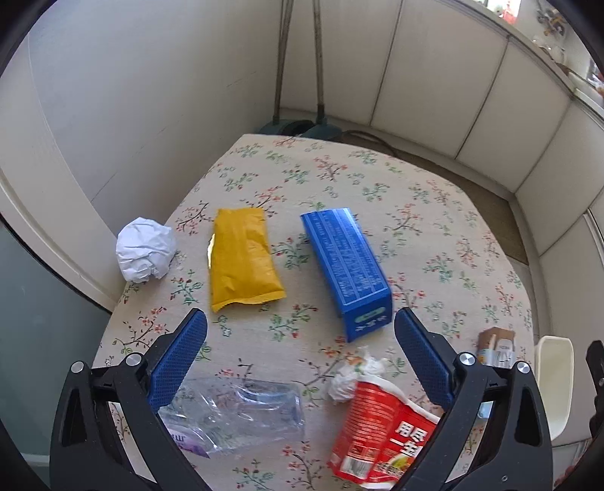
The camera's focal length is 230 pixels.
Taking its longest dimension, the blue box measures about 13.6 centimeters.
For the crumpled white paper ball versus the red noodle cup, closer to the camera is the red noodle cup.
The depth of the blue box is 22.0 centimeters.
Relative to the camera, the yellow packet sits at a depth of 23.6 centimeters.
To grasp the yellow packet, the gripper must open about 7.1 centimeters.
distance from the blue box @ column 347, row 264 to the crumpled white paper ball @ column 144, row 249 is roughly 20.3 centimeters
